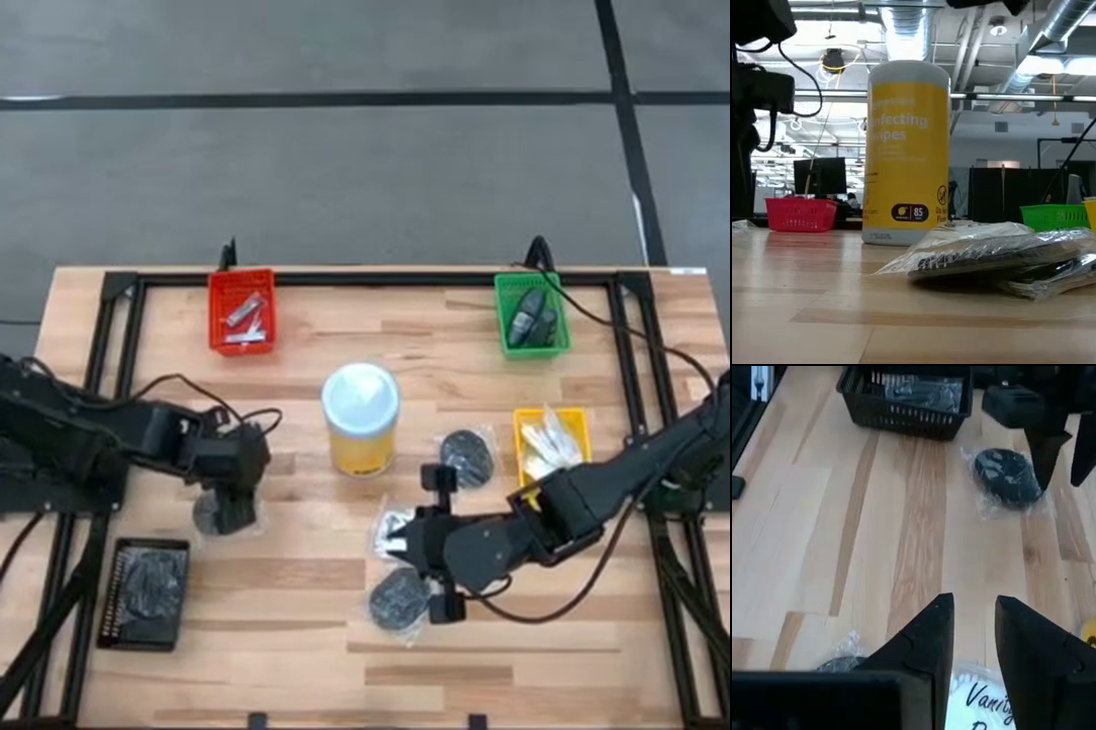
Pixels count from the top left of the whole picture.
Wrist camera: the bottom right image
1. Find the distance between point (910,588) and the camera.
31.5 cm
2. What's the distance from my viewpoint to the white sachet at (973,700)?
24.7 cm
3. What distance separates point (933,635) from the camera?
7.3 cm
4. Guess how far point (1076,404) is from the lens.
25.9 cm
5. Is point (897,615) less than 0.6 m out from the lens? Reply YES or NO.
YES
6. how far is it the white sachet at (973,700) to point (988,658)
4.8 cm
